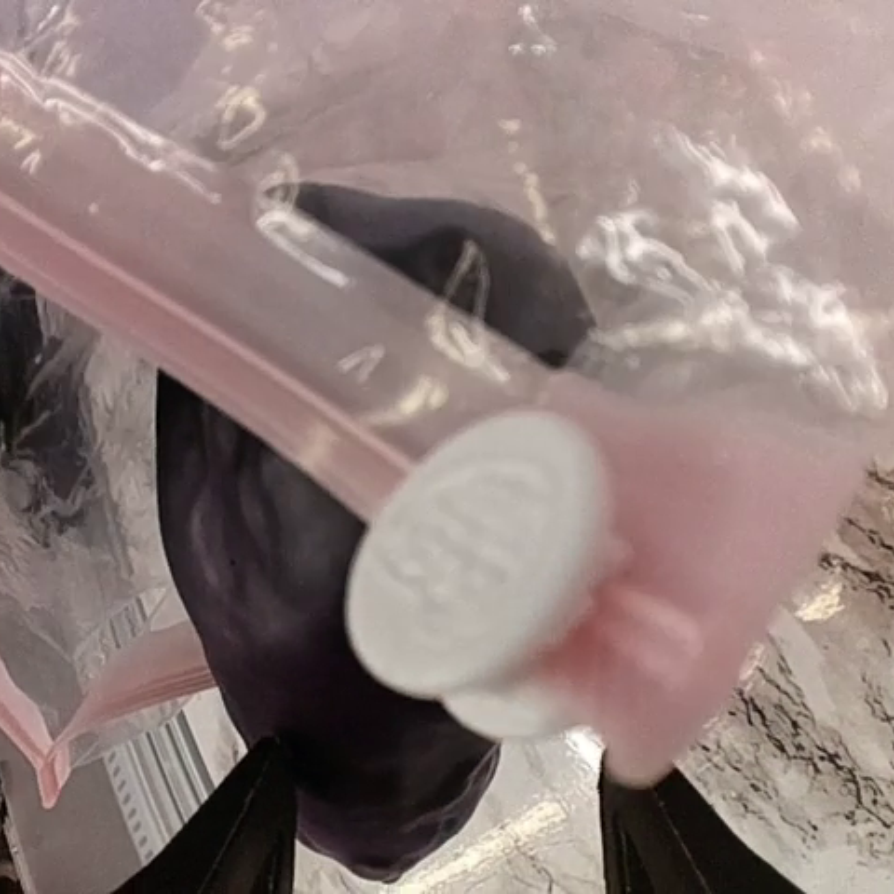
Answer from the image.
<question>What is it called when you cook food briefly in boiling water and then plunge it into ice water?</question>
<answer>Blanching</answer>
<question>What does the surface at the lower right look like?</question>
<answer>It is a pale, marble-like surface with dark veins.</answer>
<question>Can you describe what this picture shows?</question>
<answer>A gripper's black fingers reach toward a dark purple eggplant-like object, with a blurry pink strip and a white oval piece in front of it and clear plastic around it.</answer>
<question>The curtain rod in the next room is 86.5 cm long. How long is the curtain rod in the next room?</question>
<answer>The curtain rod is 86.5 cm long.</answer>
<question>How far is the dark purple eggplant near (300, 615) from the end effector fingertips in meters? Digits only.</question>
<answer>0.039</answer>
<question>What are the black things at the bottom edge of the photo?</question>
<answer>The gripper's fingers</answer>
